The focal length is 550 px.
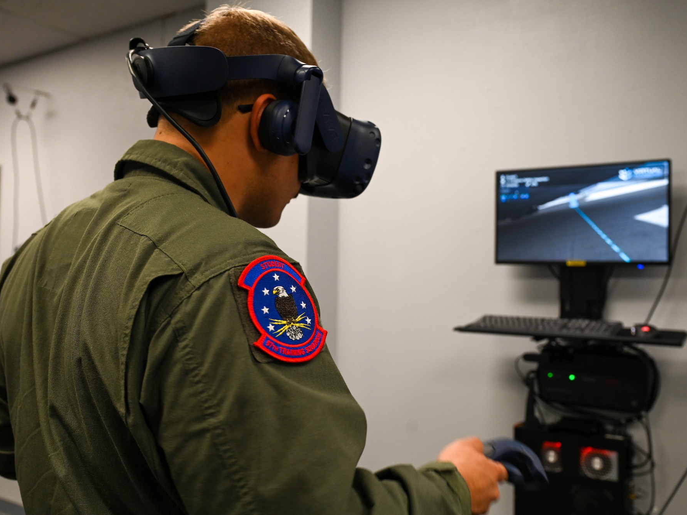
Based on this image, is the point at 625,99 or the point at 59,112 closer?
the point at 625,99

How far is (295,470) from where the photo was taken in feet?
1.64

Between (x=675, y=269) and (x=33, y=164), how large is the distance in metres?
3.49

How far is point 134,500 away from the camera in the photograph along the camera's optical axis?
23.6 inches

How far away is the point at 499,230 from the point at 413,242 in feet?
1.47

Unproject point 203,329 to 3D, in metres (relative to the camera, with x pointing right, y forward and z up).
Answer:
(-0.13, 0.52, -0.07)

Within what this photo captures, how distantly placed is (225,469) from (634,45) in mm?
2074

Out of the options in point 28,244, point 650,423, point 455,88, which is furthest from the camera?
point 455,88

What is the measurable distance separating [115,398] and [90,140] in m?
3.03

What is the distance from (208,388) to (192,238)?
16 centimetres

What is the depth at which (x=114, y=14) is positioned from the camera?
2.90m

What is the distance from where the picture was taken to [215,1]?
8.21ft

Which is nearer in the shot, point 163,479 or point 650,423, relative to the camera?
point 163,479

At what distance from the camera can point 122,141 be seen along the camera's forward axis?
10.1 feet

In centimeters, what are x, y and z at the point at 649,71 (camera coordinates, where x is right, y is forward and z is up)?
(108, 191, 66)

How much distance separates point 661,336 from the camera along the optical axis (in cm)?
160

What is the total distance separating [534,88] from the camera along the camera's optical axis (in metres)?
2.11

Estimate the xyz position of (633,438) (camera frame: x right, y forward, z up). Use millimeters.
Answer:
(1018, 1906, -635)

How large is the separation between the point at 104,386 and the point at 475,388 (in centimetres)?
184

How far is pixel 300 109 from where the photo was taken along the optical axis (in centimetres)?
78

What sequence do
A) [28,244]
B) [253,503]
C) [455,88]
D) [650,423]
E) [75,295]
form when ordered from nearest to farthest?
[253,503]
[75,295]
[28,244]
[650,423]
[455,88]

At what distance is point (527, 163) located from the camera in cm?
212

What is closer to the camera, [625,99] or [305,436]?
[305,436]
